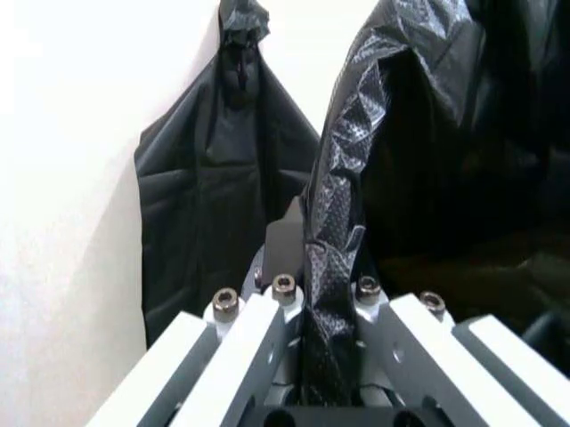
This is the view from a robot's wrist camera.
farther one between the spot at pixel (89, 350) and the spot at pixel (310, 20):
The spot at pixel (310, 20)
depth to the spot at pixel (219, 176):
404 millimeters
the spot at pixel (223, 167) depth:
405 millimeters
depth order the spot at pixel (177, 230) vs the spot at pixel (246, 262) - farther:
The spot at pixel (246, 262)
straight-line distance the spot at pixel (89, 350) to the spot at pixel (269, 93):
352 millimeters
